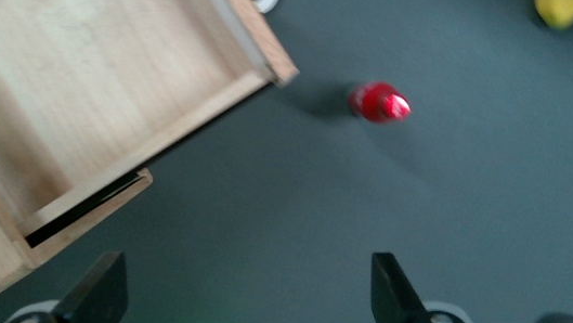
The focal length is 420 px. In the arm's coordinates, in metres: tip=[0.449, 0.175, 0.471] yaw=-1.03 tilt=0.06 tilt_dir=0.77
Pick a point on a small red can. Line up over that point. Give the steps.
Small red can: at (377, 101)
Where the gripper would land: (270, 130)
Gap right in the picture: about 0.125 m
Gap up in the picture: about 0.046 m
Picture right, in the arm's axes = (cos(yaw), sin(yaw)) = (cos(-1.03), sin(-1.03)) = (0.515, -0.857)
Picture up, in the arm's axes = (-sin(yaw), cos(yaw)) = (0.857, 0.515)
Move = gap right * picture right + gap up * picture up = 0.125 * (0.515, -0.857) + 0.046 * (0.857, 0.515) = (0.104, -0.083) m
New position = tip + move = (0.449, 0.175) + (0.104, -0.083) = (0.553, 0.092) m
Length of the move = sqrt(0.104^2 + (-0.083)^2) = 0.133 m
Lined up before moving (within 0.02 m)? 0.133 >= 0.02, so no
